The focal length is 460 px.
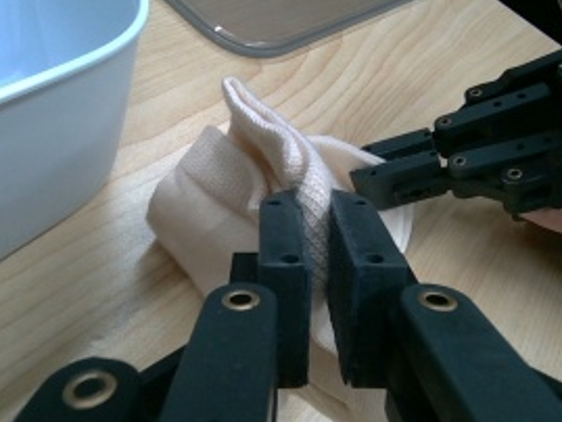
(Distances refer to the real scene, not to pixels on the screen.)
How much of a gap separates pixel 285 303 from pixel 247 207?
0.045 meters

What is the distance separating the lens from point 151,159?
19.6 centimetres

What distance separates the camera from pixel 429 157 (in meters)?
0.196

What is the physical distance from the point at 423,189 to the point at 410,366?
142mm

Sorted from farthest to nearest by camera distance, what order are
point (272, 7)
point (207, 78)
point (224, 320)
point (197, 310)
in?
point (272, 7)
point (207, 78)
point (197, 310)
point (224, 320)

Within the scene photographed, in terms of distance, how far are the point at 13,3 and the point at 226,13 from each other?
135 millimetres

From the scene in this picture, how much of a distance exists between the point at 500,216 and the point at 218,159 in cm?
20.1

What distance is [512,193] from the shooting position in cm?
17.8

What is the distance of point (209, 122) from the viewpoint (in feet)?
0.727

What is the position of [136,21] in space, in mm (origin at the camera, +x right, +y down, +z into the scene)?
(-39, -51, 121)

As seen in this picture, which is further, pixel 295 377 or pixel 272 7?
pixel 272 7

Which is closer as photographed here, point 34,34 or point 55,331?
point 55,331

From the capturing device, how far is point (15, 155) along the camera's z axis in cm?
11.1

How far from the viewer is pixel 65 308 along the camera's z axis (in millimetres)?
149

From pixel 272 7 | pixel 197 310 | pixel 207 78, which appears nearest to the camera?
pixel 197 310

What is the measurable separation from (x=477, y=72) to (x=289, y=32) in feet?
0.538

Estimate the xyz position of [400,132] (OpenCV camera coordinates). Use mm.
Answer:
(71, -47, 273)

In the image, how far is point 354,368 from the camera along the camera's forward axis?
77 millimetres

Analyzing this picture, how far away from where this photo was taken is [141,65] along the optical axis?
0.743 ft

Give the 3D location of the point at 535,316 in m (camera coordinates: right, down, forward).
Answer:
(0.126, 0.052, 0.227)

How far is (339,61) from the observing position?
294mm

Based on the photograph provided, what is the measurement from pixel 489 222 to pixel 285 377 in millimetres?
214

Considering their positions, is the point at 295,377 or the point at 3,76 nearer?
the point at 295,377
